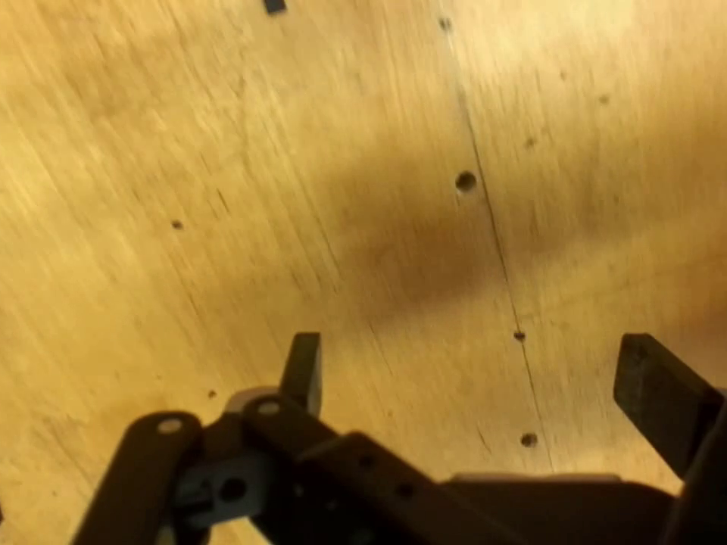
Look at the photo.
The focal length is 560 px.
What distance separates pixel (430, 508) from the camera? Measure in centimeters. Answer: about 8 cm
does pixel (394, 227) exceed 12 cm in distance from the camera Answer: yes
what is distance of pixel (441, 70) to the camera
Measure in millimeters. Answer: about 237 mm
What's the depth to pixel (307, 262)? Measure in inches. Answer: about 10 in
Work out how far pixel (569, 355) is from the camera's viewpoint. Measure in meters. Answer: about 0.29 m
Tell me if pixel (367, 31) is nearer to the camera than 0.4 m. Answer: yes
